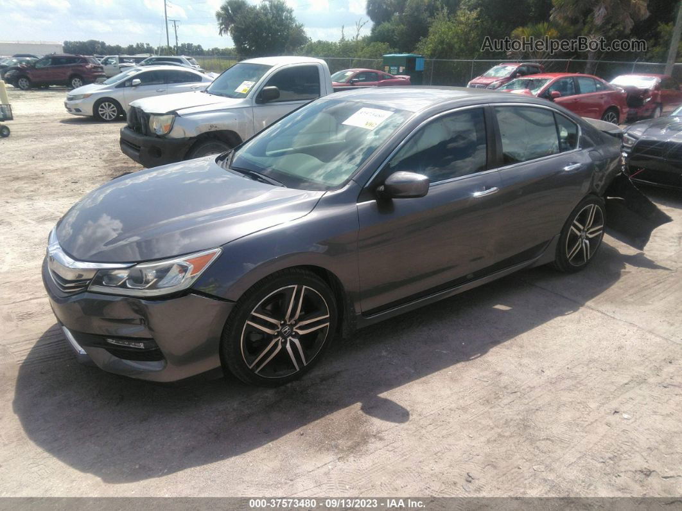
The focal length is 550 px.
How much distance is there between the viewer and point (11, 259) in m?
5.20

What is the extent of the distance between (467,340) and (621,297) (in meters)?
1.66

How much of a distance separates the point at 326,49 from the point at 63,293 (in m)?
43.1

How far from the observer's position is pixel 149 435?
2.91m

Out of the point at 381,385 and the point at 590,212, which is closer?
the point at 381,385

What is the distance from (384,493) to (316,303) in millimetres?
1159

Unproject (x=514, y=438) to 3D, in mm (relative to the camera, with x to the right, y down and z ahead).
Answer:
(925, 978, 2947)

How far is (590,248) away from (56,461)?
4536 millimetres

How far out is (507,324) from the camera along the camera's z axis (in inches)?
165

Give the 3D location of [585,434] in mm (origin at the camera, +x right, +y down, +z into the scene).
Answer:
(1325, 969, 2980)

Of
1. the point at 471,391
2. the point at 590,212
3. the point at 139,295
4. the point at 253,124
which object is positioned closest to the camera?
the point at 139,295

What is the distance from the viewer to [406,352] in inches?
148

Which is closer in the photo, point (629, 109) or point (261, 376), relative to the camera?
point (261, 376)

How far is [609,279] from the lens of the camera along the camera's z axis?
5051 mm

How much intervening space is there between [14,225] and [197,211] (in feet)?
13.1

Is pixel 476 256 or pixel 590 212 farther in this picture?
pixel 590 212

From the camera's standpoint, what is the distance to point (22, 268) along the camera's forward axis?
16.4 ft

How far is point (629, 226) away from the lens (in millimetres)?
5234

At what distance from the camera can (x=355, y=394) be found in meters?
3.28

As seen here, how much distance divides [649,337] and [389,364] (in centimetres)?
197

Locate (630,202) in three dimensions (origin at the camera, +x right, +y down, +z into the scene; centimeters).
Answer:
(272, -50, 518)

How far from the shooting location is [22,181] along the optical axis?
8.17 meters

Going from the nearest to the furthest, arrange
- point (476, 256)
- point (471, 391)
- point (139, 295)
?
1. point (139, 295)
2. point (471, 391)
3. point (476, 256)
